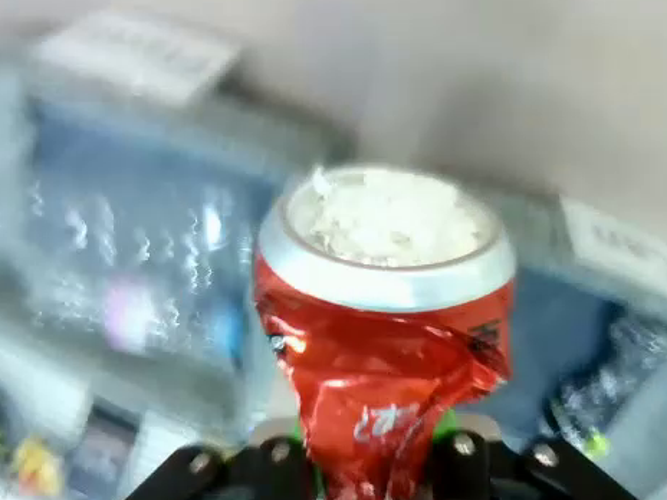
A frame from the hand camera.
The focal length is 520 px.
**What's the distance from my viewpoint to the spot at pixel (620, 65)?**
27.7 cm

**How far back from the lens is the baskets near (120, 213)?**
37.4 cm

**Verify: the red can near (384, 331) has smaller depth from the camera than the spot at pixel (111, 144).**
Yes

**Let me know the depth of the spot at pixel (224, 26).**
31.0 cm

